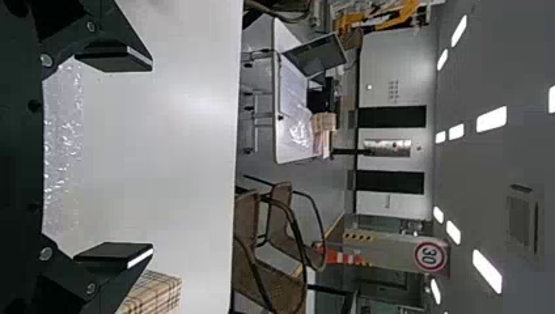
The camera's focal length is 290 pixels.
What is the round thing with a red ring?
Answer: It is a sign with a number inside a red circle, seen sideways.
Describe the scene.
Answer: The view is turned sideways and shows a large indoor space with a white tabletop close to the camera, where a plaid item and clear bubbly plastic can be seen beside dark gripper fingers. Beyond it are brown chairs and another white table with a laptop and other items. Rows of bright ceiling lights run along the right side of the image.
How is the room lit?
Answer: By bright white ceiling lights
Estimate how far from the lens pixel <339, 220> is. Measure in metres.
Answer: Around 7.80 meters.
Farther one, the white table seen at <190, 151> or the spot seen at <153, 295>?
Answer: I'd go with the white table.
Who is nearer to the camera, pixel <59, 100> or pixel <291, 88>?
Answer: Pixel <59, 100>, by the look of it.
